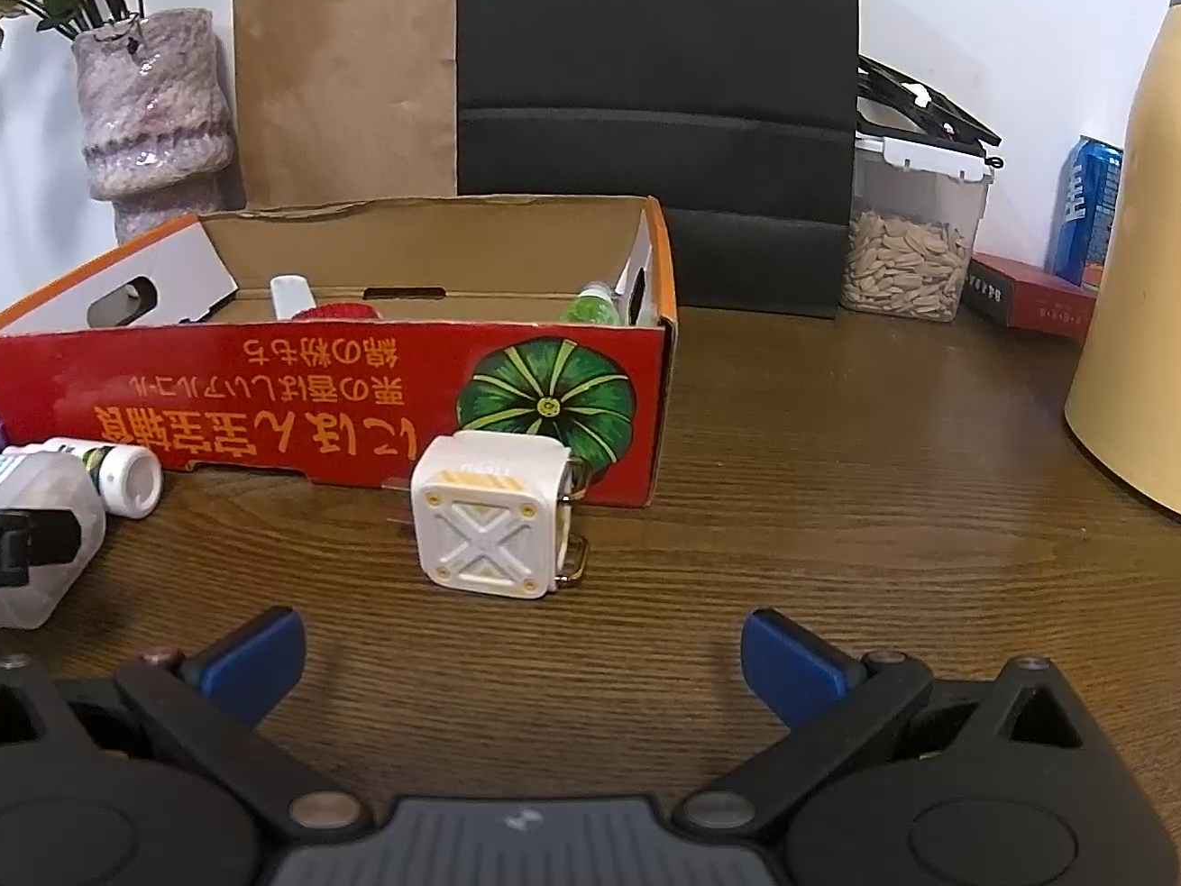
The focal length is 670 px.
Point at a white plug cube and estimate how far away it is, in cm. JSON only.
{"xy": [490, 494], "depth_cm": 18.8}
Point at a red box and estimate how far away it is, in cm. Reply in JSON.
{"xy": [196, 376], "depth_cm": 23.7}
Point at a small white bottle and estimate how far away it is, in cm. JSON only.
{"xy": [125, 473], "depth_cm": 22.9}
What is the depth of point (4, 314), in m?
0.270
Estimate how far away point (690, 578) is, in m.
0.212
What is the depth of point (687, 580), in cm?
21.1
